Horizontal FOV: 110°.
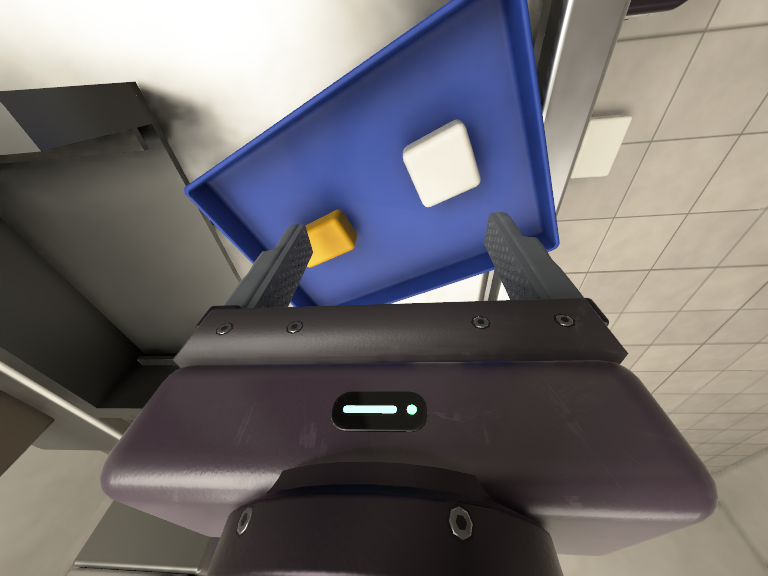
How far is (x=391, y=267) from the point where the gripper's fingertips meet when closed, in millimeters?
61

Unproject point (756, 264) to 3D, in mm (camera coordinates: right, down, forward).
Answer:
(1800, -114, 1307)

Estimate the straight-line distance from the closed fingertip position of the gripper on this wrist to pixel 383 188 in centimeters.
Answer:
3.9

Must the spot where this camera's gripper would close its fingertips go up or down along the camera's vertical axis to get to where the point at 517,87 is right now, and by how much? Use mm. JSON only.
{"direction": "up", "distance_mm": 72}

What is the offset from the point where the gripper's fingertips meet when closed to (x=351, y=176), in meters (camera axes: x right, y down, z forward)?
(-0.028, -0.040, 0.015)

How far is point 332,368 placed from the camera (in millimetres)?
63

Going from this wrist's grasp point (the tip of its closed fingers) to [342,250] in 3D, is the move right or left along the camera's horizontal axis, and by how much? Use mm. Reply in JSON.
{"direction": "left", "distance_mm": 36}

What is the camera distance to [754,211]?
1.145 metres

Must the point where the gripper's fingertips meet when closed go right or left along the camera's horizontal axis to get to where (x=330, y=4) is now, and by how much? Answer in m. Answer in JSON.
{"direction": "left", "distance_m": 0.032}

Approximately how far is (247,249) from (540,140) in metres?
0.195

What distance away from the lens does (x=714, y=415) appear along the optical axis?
2.221 meters

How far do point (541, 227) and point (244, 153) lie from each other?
195 millimetres

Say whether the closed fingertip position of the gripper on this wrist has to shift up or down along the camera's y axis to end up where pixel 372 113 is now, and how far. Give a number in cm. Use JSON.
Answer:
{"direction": "up", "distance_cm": 6.6}

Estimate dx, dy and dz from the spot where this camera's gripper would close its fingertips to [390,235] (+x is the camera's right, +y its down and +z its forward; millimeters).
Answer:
(-2, -7, 41)

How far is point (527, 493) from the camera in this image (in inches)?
1.71

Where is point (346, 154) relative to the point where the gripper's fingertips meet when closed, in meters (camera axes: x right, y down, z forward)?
(-0.030, -0.050, 0.007)

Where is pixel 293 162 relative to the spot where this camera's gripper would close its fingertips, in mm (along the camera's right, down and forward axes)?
(-64, -48, 12)

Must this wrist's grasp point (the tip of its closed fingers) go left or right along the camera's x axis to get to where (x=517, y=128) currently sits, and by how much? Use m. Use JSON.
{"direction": "right", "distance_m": 0.069}

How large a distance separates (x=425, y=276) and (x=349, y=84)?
134 mm

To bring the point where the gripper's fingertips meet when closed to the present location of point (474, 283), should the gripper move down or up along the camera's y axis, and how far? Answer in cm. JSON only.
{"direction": "down", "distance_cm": 2.8}
